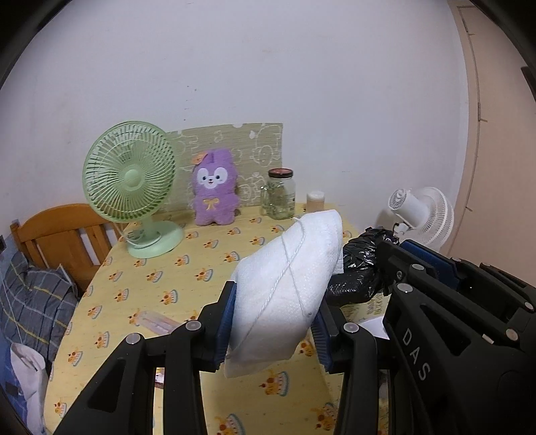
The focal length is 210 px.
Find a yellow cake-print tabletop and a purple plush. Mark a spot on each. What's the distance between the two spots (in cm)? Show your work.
Yellow cake-print tabletop: at (188, 264), depth ≈ 43.4 cm
Purple plush: at (214, 189), depth ≈ 55.1 cm
Difference across the image ≈ 19.5 cm
Depth difference = 55.1 - 43.4 = 11.7 cm
Total distance = √(difference across the image² + depth difference²) = √(19.5² + 11.7²) = 22.7 cm
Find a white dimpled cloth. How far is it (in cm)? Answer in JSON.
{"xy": [288, 284], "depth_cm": 8.9}
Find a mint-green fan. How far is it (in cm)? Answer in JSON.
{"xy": [129, 177], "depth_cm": 31.6}
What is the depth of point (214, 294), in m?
0.359
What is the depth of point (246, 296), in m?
0.093
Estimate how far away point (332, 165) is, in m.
0.678
